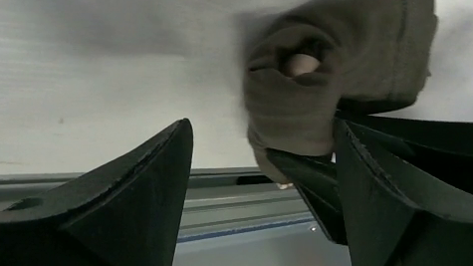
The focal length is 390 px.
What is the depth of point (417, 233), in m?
0.06
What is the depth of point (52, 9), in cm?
13.5
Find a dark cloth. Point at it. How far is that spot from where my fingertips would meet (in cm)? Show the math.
Where the fingertips would meet: at (264, 126), depth ≈ 14.9 cm
Dark cloth: at (369, 39), depth ≈ 17.6 cm
Ahead = object depth - fingertip depth = 17.6 - 14.9 = 2.7 cm
Right of the fingertips ≈ 4.6 cm
Down from the fingertips ≈ -3.6 cm
Straight-line distance = √(ahead² + right² + down²) = √(2.7² + 4.6² + (-3.6)²) = 6.4 cm
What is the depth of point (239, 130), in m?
0.23
